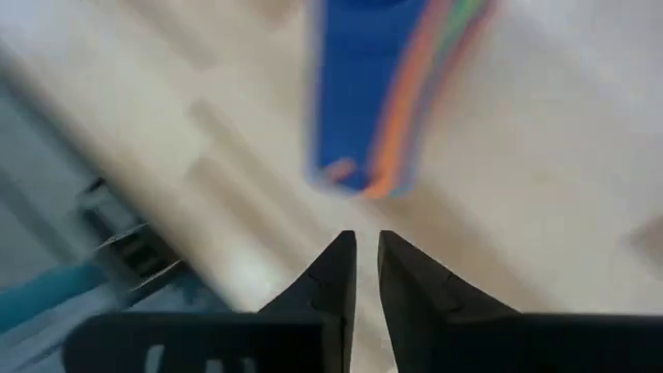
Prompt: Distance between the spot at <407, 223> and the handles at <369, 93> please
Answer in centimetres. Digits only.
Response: 8.2

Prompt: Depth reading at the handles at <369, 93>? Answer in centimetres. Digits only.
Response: 20.0

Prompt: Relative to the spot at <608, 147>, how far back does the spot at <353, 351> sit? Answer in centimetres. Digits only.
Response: 7.8

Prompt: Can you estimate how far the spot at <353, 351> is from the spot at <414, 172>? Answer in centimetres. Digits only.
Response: 13.9

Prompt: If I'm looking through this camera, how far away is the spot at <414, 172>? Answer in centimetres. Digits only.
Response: 20.2

